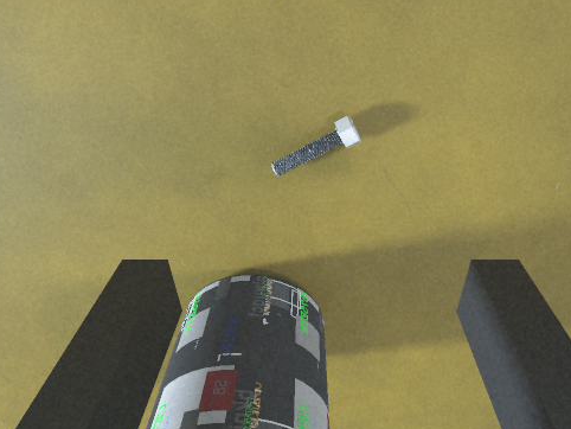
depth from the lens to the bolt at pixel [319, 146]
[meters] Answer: Roughly 0.135 meters from the viewpoint.
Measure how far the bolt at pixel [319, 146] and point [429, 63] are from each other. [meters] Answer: Somewhere around 0.045 meters.
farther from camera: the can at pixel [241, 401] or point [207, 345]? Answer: That's point [207, 345].
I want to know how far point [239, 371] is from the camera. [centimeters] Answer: Point [239, 371] sits about 13.0 centimeters away.
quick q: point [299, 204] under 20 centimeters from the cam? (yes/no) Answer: yes
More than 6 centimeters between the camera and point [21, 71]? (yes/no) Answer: yes
